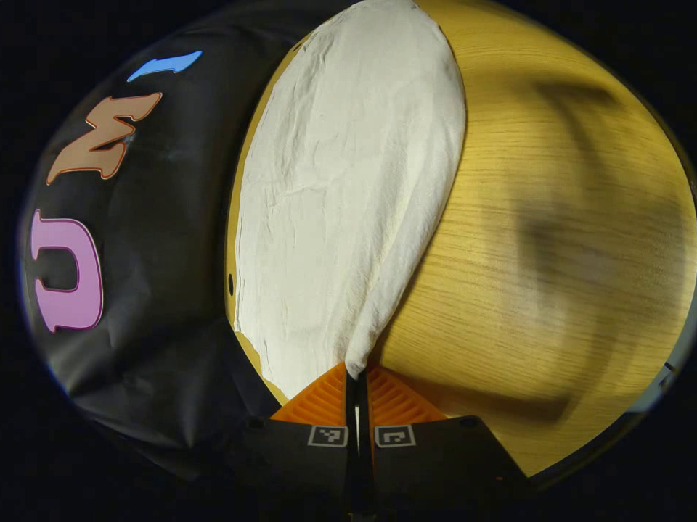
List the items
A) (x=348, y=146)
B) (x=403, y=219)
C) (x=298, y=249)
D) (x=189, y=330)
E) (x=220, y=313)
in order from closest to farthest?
(x=403, y=219) → (x=348, y=146) → (x=298, y=249) → (x=189, y=330) → (x=220, y=313)

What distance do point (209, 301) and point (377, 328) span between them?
56.4 centimetres

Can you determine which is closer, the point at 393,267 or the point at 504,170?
the point at 504,170

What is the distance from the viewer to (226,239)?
0.51 metres

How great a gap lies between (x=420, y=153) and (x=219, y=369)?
673mm

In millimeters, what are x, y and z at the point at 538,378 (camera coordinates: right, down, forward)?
(74, 53, 57)

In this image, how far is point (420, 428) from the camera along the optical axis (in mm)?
58

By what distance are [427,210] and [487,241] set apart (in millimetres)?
30

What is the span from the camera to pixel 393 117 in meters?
0.11

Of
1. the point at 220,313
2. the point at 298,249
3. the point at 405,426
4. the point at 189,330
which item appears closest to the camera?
the point at 405,426

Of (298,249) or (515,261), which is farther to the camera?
(298,249)

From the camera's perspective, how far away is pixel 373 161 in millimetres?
122

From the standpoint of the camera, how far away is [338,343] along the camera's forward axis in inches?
5.38

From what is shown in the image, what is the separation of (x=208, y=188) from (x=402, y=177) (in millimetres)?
542

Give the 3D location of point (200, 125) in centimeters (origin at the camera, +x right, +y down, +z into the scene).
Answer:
(-38.2, -38.8, 39.9)

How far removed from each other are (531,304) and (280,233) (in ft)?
0.66

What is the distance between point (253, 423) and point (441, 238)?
11.5 centimetres

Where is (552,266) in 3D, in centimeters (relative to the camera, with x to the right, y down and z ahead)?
(7.0, 0.2, 5.7)

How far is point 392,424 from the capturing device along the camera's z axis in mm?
68

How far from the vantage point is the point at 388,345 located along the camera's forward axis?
0.393 ft

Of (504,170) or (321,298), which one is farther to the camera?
(321,298)

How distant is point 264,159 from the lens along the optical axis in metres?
0.25

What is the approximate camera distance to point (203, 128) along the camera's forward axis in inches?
16.10
